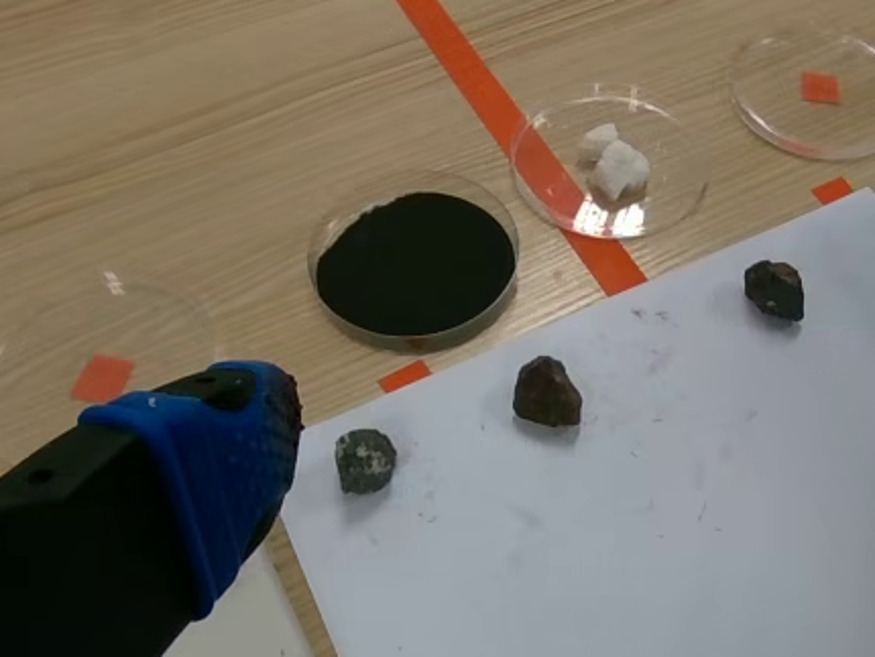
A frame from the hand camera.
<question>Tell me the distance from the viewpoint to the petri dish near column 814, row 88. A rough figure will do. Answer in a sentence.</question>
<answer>Measured from the camera, the petri dish near column 814, row 88 is 0.41 metres away.</answer>
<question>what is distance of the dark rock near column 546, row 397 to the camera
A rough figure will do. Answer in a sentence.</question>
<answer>The camera's distance to the dark rock near column 546, row 397 comes out to 0.30 metres.</answer>
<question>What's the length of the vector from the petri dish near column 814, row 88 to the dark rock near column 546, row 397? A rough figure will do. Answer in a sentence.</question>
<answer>The segment joining the petri dish near column 814, row 88 and the dark rock near column 546, row 397 has a length of 0.24 metres.</answer>
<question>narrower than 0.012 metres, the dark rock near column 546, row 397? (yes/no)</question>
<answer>no</answer>
